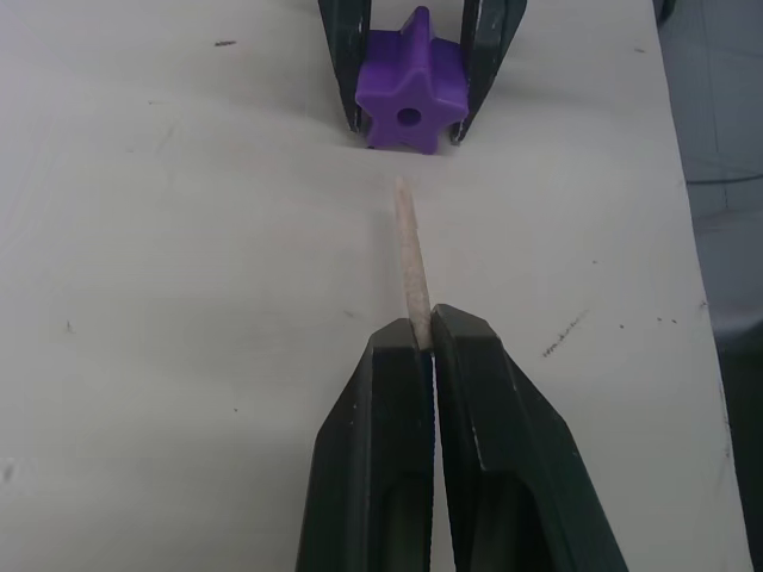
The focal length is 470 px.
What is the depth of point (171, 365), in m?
0.112
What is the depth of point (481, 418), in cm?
6.4
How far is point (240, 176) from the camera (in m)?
0.139
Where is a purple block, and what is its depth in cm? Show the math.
Location: (411, 80)
Edge pixels: (358, 83), (465, 78)
Size in pixels = √((465 - 358)² + (83 - 78)²) = 107 px
Actual size ≈ 3.1 cm
Distance = focal length × actual size / size in pixels = 470 × 3.1 / 107 = 13.6 cm
